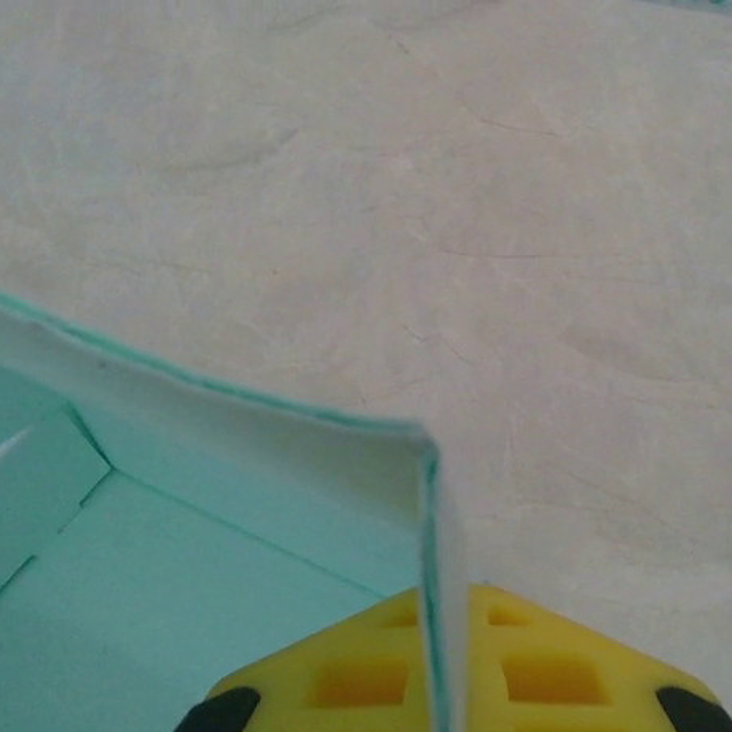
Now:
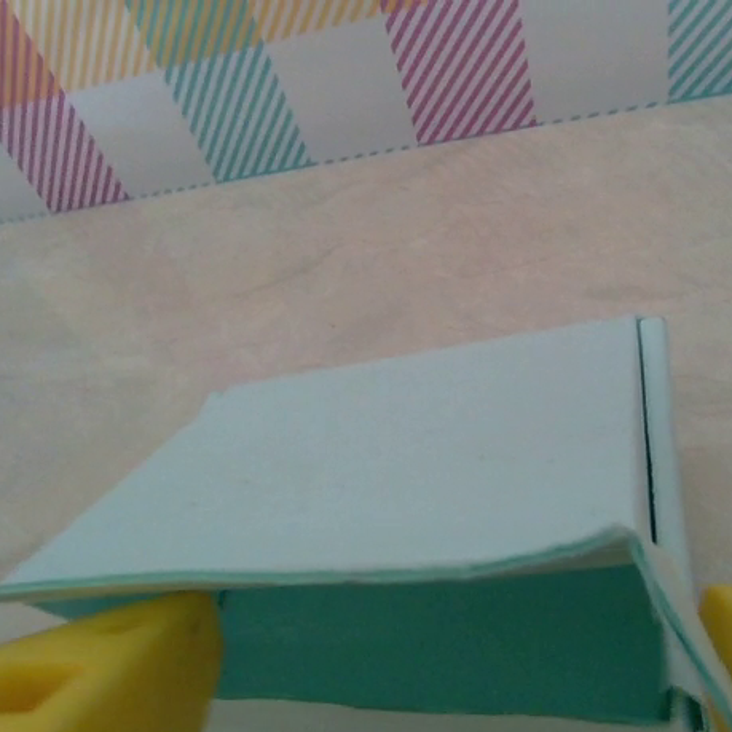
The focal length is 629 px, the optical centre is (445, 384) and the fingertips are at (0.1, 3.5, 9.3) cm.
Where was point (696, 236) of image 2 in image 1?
[717, 290]
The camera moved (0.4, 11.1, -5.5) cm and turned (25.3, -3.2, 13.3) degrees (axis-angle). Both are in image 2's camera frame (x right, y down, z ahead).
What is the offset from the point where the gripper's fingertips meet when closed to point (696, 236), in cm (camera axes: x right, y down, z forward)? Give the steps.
In image 1: (717, 290)
Lens distortion: small
Without the rotation = (717, 290) rotated by (-25.3, 3.2, -13.3) degrees = (766, 504)
Shift in y = 504 - 236 = 268 px
Pixels from centre = 504 - 384 = 120 px
Depth = (focal length * move down - pixels from centre * move ahead) / shift = (629 * 11.1 - 120 * (-5.5)) / 268 = (6981.9 - (-660)) / 268 = 7641.9 / 268 = 28.5 cm
Right of the camera = (x - centre x) * depth / focal length = (696 - 445) * 28.5 / 629 = 11.4 cm
Down from the camera = (y - centre y) * depth / focal length = (236 - 384) * 28.5 / 629 = -6.7 cm
Offset = (right, down, depth) - fingertips = (11.4, -6.7, 28.5) - (0.1, 3.5, 9.3) = (11.3, -10.2, 19.2) cm
Between the fingers? no
